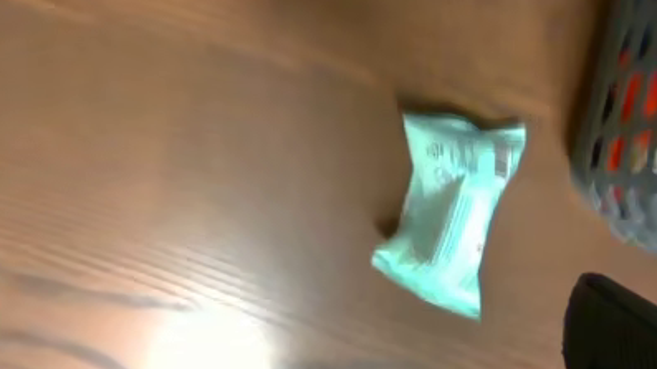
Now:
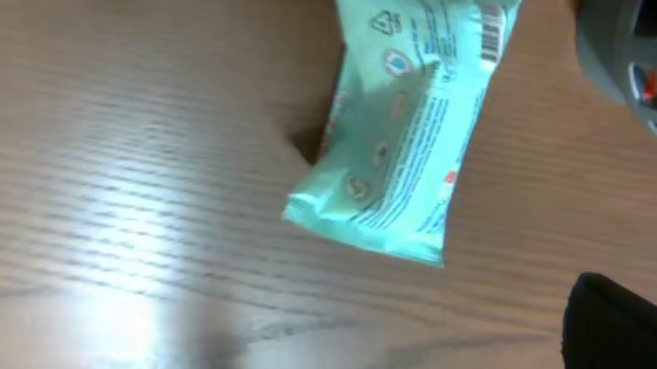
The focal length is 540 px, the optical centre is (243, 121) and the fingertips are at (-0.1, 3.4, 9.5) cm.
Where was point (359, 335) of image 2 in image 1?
out of view
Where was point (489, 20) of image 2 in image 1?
[499, 152]
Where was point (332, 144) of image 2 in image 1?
[403, 225]
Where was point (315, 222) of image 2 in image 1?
[390, 272]
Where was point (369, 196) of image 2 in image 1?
[425, 255]
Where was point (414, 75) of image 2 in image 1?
[452, 182]
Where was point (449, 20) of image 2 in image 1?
[473, 150]
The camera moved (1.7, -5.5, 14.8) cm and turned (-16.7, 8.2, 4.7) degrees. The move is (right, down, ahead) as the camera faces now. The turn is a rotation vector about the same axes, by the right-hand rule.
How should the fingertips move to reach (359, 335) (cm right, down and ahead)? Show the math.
Match in image 1: out of view, so can't triangulate
Depth by eye ≈ 27.0 cm
Right of the camera = (x − centre x) × depth ÷ focal length = (359 − 243) × 27.0 ÷ 540 = 5.8 cm
Down from the camera = (y − centre y) × depth ÷ focal length = (335 − 121) × 27.0 ÷ 540 = 10.7 cm
From the fingertips = (right, down, depth) − fingertips = (5.8, 10.7, 27.0) − (-0.1, 3.4, 9.5) = (5.9, 7.3, 17.5) cm
Between the fingers? no
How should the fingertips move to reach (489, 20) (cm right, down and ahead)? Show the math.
Match in image 1: (499, 152)
Lens distortion: small
Without the rotation = (499, 152) rotated by (16.7, -8.2, -4.7) degrees = (411, -23)
Parallax in x = 411 − 489 = -78 px
Pixels from centre = 411 − 243 = 168 px
Depth = (focal length × move right − pixels from centre × move ahead) ÷ parallax = (540 × 1.7 − 168 × 14.8) ÷ (-78) = (918 − 2486.4) ÷ (-78) = -1568.4 ÷ (-78) = 20.1 cm
Right of the camera = (x − centre x) × depth ÷ focal length = (489 − 243) × 20.1 ÷ 540 = 9.2 cm
Down from the camera = (y − centre y) × depth ÷ focal length = (20 − 121) × 20.1 ÷ 540 = -3.8 cm
From the fingertips = (right, down, depth) − fingertips = (9.2, -3.8, 20.1) − (-0.1, 3.4, 9.5) = (9.3, -7.2, 10.6) cm
Between the fingers? no
